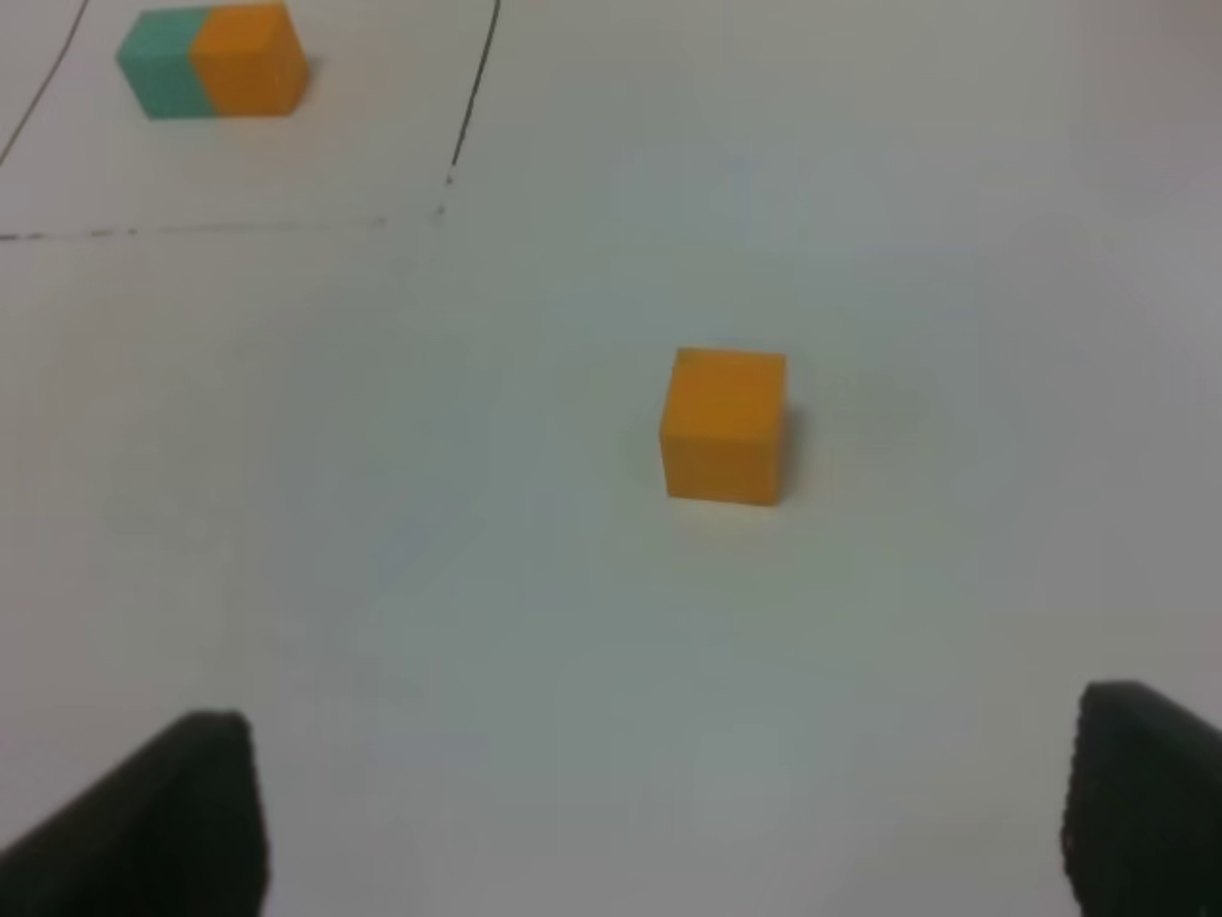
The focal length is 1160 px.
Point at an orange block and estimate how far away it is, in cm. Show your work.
Position in the image: (722, 419)
Edges: (718, 499), (727, 353)
Span in pixels = sqrt((727 - 718)**2 + (499 - 353)**2) = 146 px
Physical span ~ 5.3 cm
Distance from the camera = focal length * physical span / span in pixels = 1160 * 5.3 / 146 = 42.1 cm
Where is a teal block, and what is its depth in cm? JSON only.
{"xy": [155, 56], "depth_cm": 57.3}
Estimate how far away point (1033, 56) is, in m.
0.568
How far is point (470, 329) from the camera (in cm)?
49.1
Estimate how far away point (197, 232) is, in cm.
54.7
